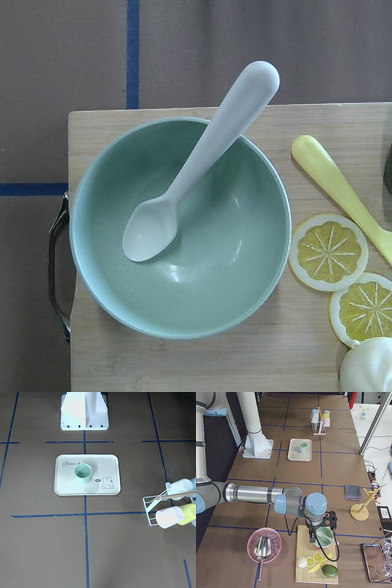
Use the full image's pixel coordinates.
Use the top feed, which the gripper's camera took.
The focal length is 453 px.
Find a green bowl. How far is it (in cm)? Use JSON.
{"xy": [193, 268], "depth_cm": 32.3}
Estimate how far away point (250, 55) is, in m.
0.365
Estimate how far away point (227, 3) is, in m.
0.367
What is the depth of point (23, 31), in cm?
37.2
